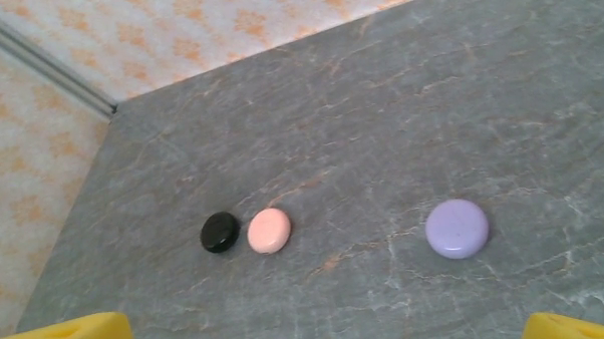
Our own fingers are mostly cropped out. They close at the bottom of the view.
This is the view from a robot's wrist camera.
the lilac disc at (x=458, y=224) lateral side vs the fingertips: Right.
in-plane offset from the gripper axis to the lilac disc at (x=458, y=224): 10.5 cm to the right; 9.3 cm down.
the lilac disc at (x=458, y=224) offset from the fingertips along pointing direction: 19.7 cm.
